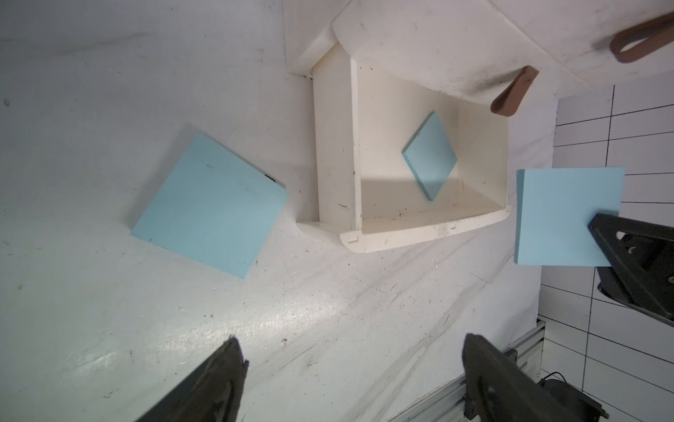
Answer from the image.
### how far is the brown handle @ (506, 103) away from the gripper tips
Approximately 7.8 in

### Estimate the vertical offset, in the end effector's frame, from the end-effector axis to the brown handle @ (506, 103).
Up 3.0 in

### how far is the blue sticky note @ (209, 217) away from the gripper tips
Approximately 5.5 in

